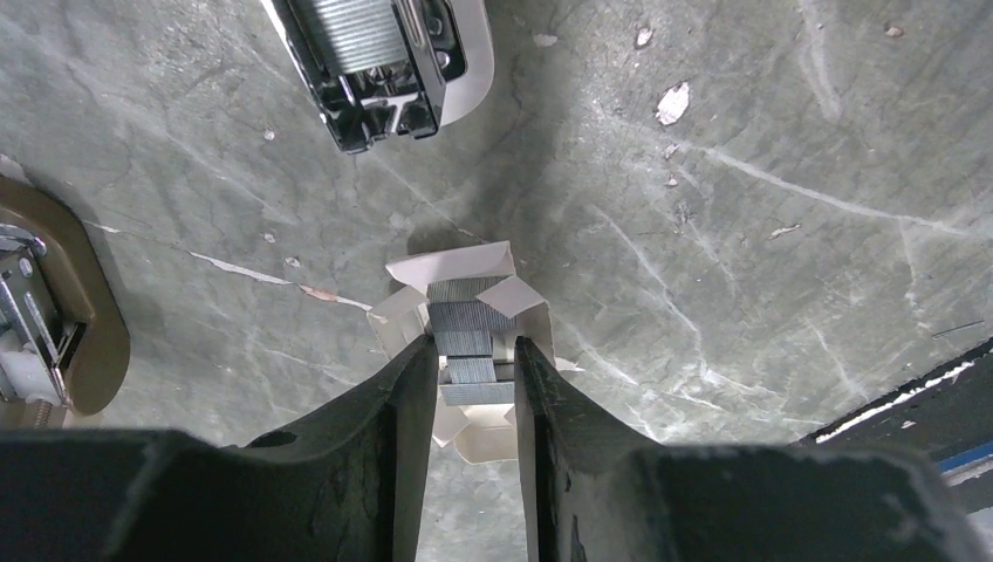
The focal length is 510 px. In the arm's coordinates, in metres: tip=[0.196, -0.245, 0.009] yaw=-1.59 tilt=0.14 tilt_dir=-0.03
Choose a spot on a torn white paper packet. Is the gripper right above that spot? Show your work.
Torn white paper packet: at (468, 260)
Where the gripper would land: (474, 343)
Gap right in the image ≈ -0.001 m
Gap up in the image ≈ 0.032 m
Image right, in the arm's axes = (cos(yaw), sin(yaw)) = (cos(-1.59), sin(-1.59)) = (-0.019, -1.000)
Image up, in the arm's axes = (-sin(yaw), cos(yaw)) = (1.000, -0.019)
Move = gap right × image right + gap up × image up = -0.001 × (-0.019, -1.000) + 0.032 × (1.000, -0.019) = (0.032, 0.000) m
New position = tip + move = (0.196, -0.245) + (0.032, 0.000) = (0.228, -0.245) m
Distance to move = √(0.032² + 0.000²) = 0.032 m
Lined up (within 0.02 m)? 0.032 ≥ 0.02, so no
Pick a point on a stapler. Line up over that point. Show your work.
Stapler: at (381, 59)
Where the gripper would land: (474, 343)
Gap right in the image ≈ -0.009 m
Gap up in the image ≈ 0.091 m
Image right, in the arm's axes = (cos(yaw), sin(yaw)) = (cos(-1.59), sin(-1.59)) = (-0.019, -1.000)
Image up, in the arm's axes = (-sin(yaw), cos(yaw)) = (1.000, -0.019)
Move = gap right × image right + gap up × image up = -0.009 × (-0.019, -1.000) + 0.091 × (1.000, -0.019) = (0.091, 0.007) m
New position = tip + move = (0.196, -0.245) + (0.091, 0.007) = (0.287, -0.238) m
Distance to move = √(0.091² + 0.007²) = 0.091 m
Lined up before moving (within 0.02 m)? 0.091 ≥ 0.02, so no
